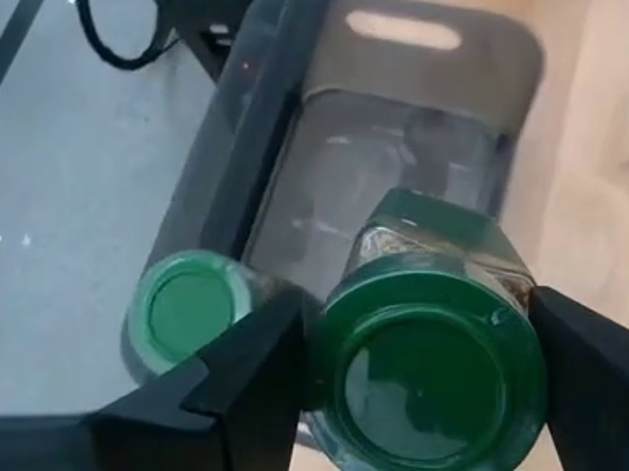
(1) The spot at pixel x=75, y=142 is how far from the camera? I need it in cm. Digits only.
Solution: 136
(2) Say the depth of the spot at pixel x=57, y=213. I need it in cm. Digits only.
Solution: 133
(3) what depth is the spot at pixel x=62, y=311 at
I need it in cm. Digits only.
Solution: 126
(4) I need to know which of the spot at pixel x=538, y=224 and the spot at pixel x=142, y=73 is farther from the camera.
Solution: spot at pixel x=142, y=73
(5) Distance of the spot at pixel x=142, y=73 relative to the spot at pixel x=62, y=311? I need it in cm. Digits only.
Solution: 61
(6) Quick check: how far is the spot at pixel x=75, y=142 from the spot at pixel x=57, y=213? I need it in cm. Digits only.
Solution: 18
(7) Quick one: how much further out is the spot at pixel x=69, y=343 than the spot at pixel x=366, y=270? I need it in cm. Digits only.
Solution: 115
